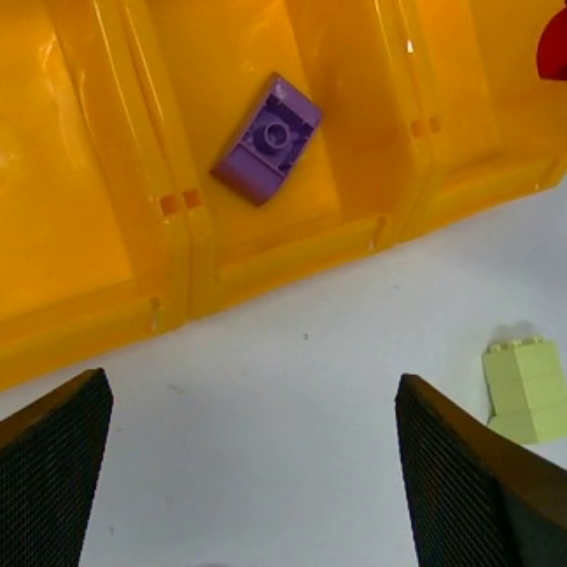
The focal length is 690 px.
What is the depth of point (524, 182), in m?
0.387
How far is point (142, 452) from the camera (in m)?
0.348
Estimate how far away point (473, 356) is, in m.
0.427
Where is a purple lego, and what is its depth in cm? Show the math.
Location: (258, 165)
Opposite edges: (238, 191), (301, 93)
Span in the image = sqrt((301 - 238)^2 + (191 - 93)^2) = 117 px
True span: about 6.0 cm
Distance = focal length * true span / span in the image = 690 * 6.0 / 117 = 35.4 cm
